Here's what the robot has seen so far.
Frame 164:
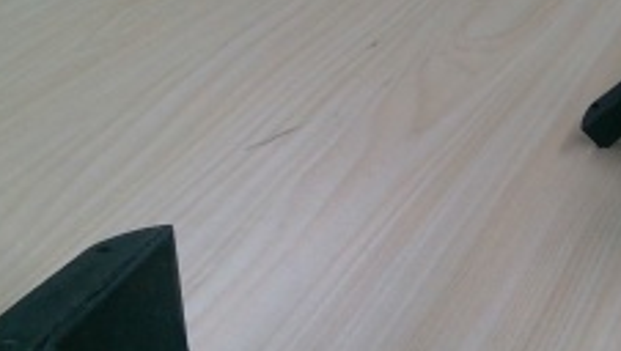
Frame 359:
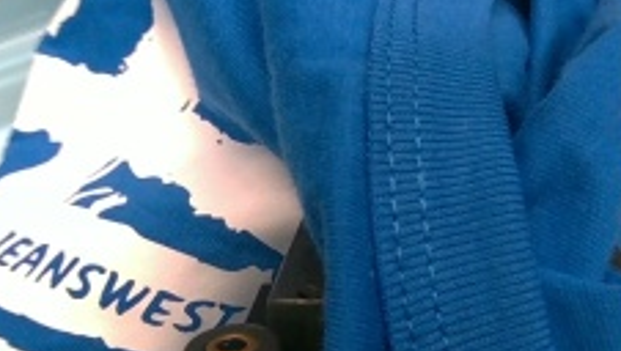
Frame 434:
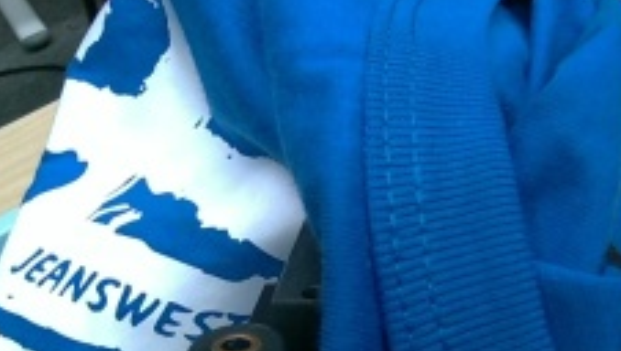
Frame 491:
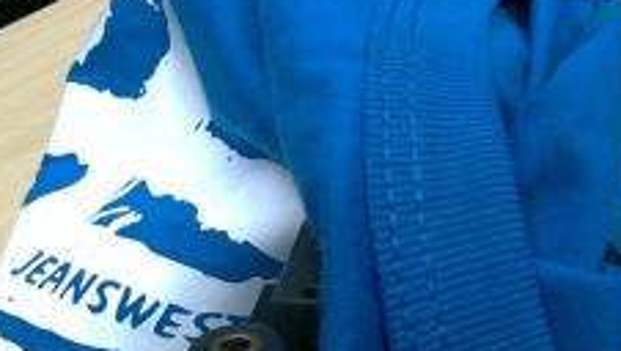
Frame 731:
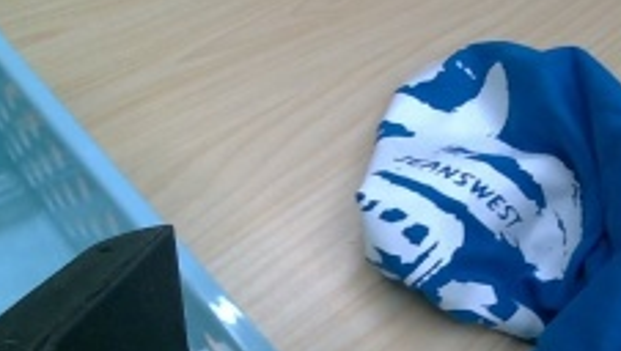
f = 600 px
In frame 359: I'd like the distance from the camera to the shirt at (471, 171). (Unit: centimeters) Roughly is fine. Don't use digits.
seven centimetres
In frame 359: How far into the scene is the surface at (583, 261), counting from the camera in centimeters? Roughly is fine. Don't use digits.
seven centimetres
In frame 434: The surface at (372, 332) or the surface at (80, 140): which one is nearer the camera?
the surface at (372, 332)
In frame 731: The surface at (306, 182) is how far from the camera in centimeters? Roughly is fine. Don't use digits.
twenty-seven centimetres
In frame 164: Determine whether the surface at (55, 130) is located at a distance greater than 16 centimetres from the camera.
yes
